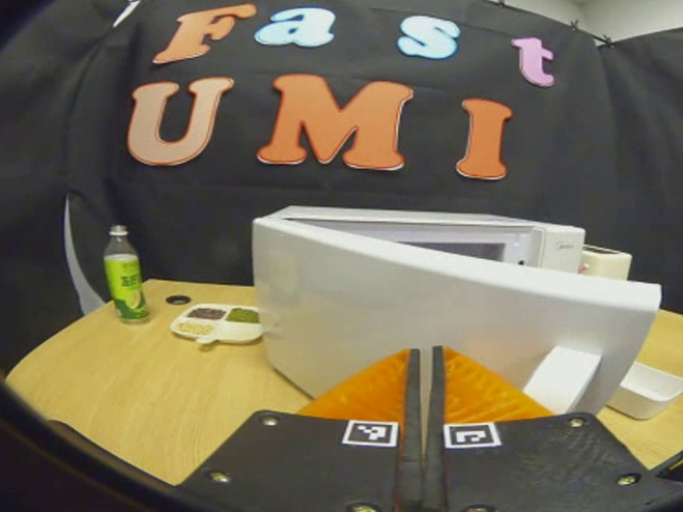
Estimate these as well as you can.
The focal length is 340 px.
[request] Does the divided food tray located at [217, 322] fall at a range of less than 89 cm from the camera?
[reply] Yes
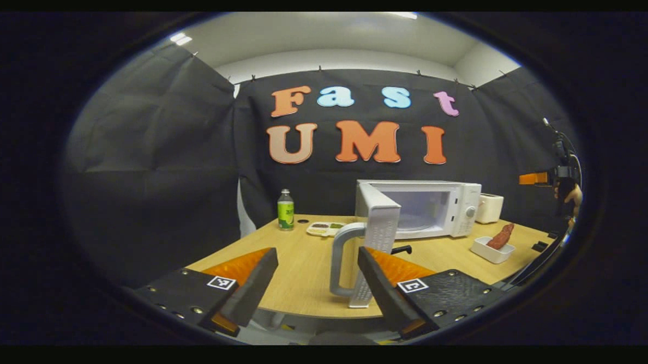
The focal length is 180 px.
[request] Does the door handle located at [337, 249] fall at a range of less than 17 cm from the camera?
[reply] No
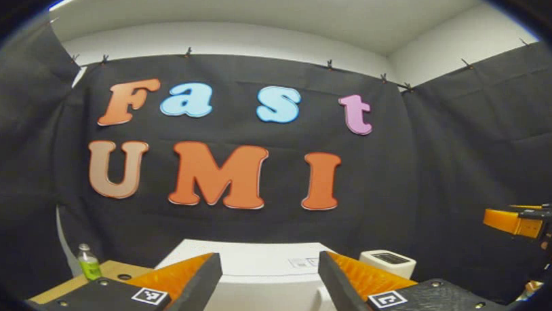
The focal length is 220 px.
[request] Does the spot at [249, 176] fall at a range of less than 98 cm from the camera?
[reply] Yes
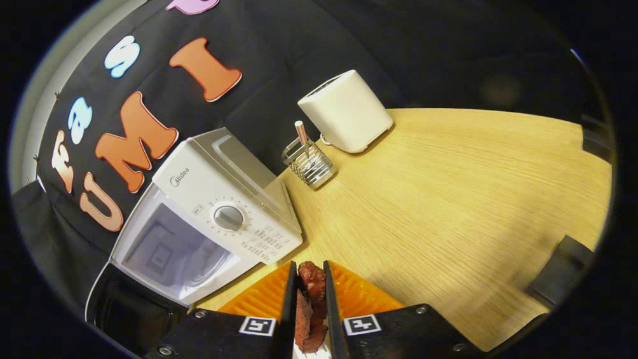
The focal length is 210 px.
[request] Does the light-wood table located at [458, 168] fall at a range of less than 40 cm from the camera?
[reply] Yes
